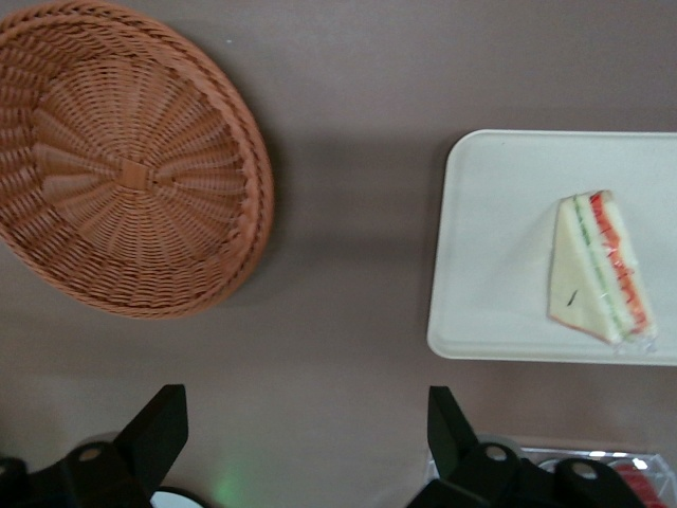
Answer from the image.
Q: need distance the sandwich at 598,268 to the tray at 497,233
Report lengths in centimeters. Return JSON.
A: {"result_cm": 9.8}
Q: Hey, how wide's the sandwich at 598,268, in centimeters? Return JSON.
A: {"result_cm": 9.2}
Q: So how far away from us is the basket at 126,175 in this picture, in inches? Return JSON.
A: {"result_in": 16.4}
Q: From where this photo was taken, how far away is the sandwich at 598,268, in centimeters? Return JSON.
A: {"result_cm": 37.8}
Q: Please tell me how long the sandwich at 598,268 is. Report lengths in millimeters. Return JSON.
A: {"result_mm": 145}
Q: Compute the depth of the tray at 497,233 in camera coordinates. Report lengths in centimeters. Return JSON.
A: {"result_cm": 43.5}
